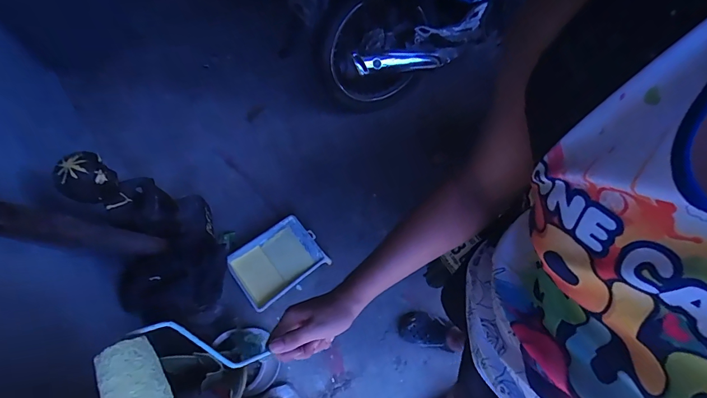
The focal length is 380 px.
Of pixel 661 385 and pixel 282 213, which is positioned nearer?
pixel 661 385

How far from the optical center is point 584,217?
254 mm

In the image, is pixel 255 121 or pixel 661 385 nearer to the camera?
pixel 661 385

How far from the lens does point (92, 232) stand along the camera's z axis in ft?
3.38

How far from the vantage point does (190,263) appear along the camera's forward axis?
4.193 ft

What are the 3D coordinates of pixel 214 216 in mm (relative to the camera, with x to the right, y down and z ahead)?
(-563, 69, 1536)

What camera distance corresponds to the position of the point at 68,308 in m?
1.03

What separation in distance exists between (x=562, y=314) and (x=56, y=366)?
1249mm

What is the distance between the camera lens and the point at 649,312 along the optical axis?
9.10 inches

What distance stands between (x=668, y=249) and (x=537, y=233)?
100 mm

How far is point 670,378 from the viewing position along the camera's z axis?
231 mm

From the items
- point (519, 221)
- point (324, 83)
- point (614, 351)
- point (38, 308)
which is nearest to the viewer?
point (614, 351)

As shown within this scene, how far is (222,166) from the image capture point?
160.0 cm

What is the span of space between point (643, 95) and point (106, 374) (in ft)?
1.59

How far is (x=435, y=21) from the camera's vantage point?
145.6 cm

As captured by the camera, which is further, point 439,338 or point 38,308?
point 439,338

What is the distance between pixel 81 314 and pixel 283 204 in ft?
2.64

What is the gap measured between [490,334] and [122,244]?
1.09m

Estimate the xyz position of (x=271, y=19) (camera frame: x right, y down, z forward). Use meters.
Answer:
(-0.272, -0.597, 1.262)

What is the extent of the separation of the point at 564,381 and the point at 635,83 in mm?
248

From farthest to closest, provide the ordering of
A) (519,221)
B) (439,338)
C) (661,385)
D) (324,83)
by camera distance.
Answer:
(324,83)
(439,338)
(519,221)
(661,385)

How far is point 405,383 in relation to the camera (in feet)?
4.44

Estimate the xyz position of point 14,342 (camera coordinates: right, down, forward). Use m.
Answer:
(-0.862, 0.365, 0.961)
